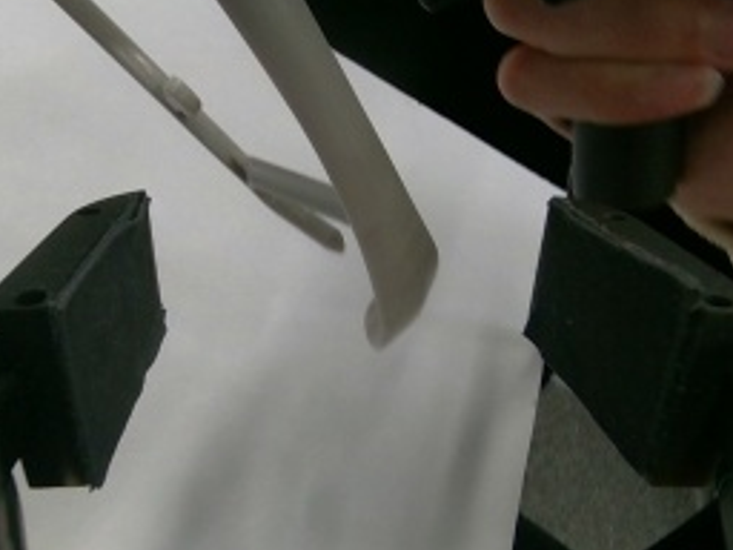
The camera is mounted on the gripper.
the surface at (519,419) depth (from camera)	0.295 m
the surface at (299,408) / the surface at (310,525) distance	0.046 m
the surface at (244,104)-the surface at (244,514) closer to camera	The surface at (244,514)
